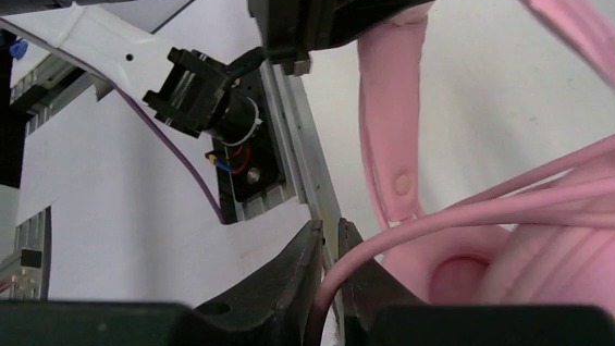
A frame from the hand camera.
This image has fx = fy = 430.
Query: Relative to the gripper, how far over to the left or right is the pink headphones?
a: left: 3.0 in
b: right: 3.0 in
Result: b
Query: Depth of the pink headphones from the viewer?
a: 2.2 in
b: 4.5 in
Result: b
